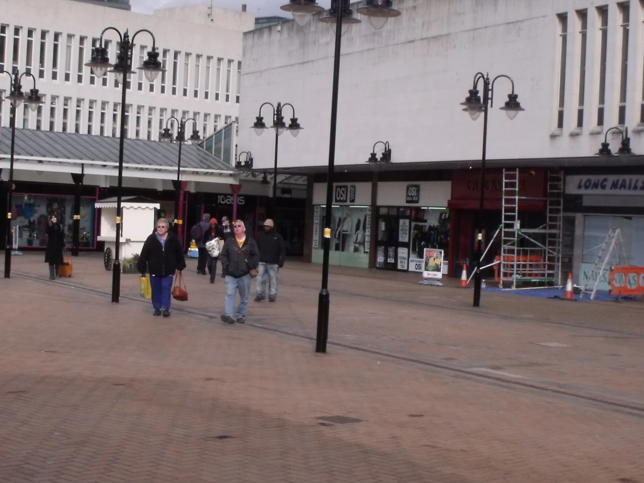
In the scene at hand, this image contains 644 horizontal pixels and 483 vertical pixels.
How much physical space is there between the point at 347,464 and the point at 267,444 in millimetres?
905

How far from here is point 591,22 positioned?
33084mm

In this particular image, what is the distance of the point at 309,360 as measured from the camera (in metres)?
15.3

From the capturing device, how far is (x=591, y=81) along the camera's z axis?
32851 mm

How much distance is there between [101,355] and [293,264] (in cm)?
3195

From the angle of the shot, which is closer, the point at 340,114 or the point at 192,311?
the point at 192,311

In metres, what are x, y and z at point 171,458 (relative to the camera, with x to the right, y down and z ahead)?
(-1.19, 1.73, 8.90)

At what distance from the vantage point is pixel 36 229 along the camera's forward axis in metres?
45.0

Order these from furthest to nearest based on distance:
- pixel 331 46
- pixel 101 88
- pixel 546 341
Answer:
1. pixel 101 88
2. pixel 331 46
3. pixel 546 341

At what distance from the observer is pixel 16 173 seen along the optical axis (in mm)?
43265

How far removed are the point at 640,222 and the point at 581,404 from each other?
73.8 feet

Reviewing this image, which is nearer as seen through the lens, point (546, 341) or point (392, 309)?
point (546, 341)

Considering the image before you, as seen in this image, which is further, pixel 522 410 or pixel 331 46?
pixel 331 46

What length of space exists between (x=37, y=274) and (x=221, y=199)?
23.4 metres

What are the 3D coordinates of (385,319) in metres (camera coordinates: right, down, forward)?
(1.24, 1.53, 22.30)

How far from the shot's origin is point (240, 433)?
10.1 m

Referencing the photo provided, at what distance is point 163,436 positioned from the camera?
31.9ft

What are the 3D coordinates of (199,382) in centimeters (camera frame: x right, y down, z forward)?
(-140, 161, 1281)

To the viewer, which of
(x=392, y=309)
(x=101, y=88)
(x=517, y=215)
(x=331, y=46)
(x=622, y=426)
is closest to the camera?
(x=622, y=426)

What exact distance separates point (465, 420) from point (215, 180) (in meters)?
39.4

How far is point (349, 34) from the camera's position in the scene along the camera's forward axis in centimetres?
4413

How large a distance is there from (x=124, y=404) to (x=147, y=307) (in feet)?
35.8

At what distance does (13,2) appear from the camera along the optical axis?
5965 centimetres
